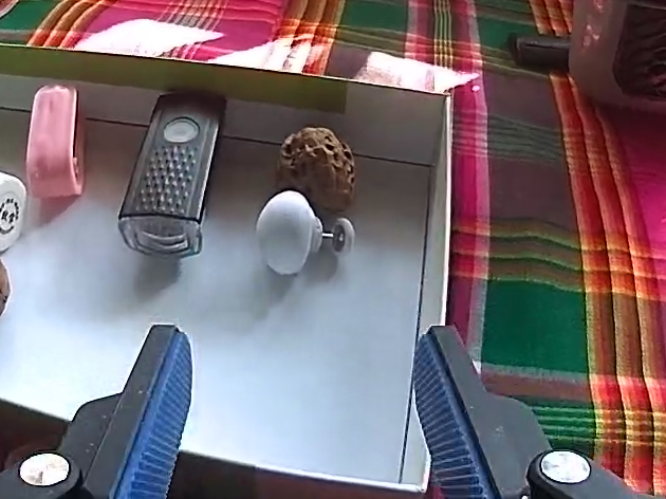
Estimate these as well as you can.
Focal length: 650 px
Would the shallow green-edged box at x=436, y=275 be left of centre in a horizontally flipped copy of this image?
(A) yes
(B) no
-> A
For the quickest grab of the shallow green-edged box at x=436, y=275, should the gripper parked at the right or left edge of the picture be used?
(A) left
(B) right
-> B
